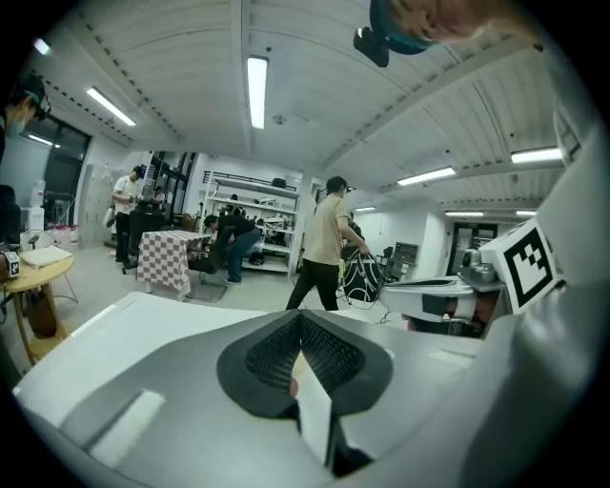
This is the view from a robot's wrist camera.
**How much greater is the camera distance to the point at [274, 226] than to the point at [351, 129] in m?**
Around 0.93 meters

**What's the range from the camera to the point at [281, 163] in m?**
Around 3.49 meters

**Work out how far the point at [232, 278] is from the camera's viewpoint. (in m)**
Around 2.27 meters

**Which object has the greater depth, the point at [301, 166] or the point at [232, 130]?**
The point at [301, 166]

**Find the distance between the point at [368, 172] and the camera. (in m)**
Around 3.54 meters

